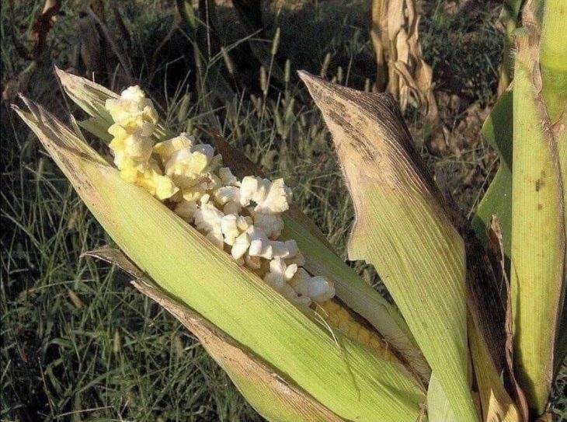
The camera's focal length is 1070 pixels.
I'd like the distance from the camera to the corn cob @ (227, 210). Roughly is fine. -> 44cm
If I'm looking through this camera, how far away is the spot at (446, 266)? Roughly is fine. -> 42cm
Depth check: is the corn ear @ (293, 228) in front of the spot at (535, 179) from the camera's point of view? -> no
